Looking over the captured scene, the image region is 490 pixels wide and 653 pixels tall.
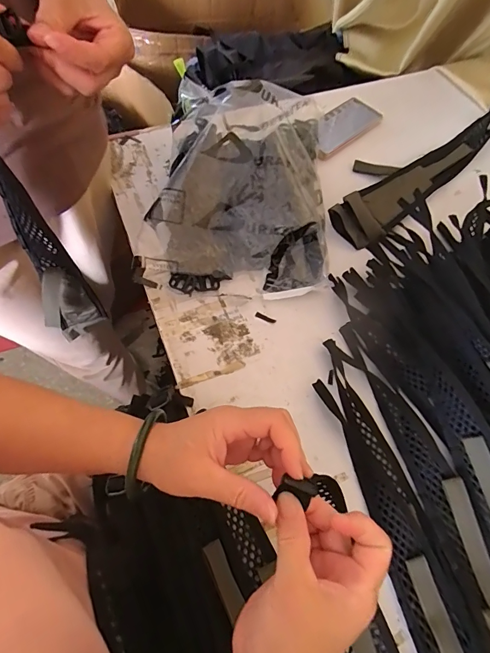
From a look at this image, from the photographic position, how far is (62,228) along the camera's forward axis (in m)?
0.50

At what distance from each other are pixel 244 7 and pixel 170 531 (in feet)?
5.63

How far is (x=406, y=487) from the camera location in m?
0.42

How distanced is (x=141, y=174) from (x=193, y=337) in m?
0.30

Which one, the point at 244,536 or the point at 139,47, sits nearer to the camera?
the point at 244,536

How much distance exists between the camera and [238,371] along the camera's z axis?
47.4cm

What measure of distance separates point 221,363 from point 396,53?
969 mm

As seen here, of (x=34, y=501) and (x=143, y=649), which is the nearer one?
(x=143, y=649)

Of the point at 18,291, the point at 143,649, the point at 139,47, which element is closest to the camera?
the point at 143,649

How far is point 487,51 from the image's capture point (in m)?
0.81

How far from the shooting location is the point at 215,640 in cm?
33.5

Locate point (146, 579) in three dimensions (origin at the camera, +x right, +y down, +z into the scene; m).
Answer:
(-0.093, 0.238, 0.352)

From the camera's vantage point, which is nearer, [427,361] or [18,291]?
[427,361]

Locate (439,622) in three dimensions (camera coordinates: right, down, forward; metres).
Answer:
(0.189, 0.286, 0.362)

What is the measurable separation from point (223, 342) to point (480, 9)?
876mm

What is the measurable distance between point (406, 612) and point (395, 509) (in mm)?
92

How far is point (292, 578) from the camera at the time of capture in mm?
234

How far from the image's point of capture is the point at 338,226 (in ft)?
1.85

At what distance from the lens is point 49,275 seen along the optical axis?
19.02 inches

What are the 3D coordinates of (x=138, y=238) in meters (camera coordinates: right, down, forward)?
(-0.135, -0.112, 0.476)

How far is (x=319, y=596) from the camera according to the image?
0.23 m

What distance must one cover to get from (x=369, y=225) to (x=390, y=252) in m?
0.07

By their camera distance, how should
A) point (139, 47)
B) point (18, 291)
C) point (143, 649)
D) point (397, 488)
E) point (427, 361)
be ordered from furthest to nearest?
1. point (139, 47)
2. point (18, 291)
3. point (427, 361)
4. point (397, 488)
5. point (143, 649)
